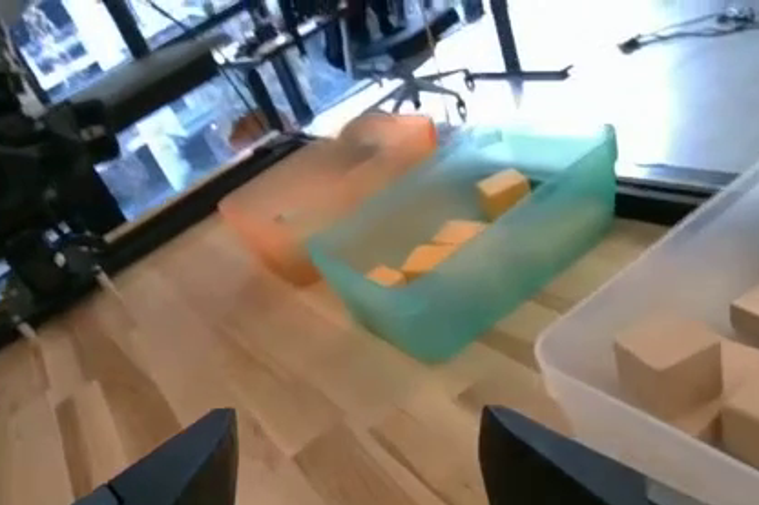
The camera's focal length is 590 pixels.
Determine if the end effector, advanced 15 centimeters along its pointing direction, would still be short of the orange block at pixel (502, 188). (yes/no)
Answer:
Yes.
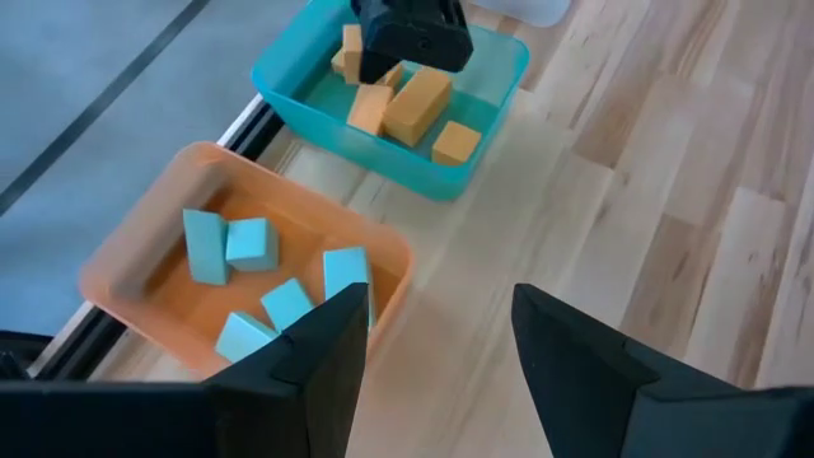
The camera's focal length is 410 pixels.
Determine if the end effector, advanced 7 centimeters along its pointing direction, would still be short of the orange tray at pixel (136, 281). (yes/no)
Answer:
Yes.
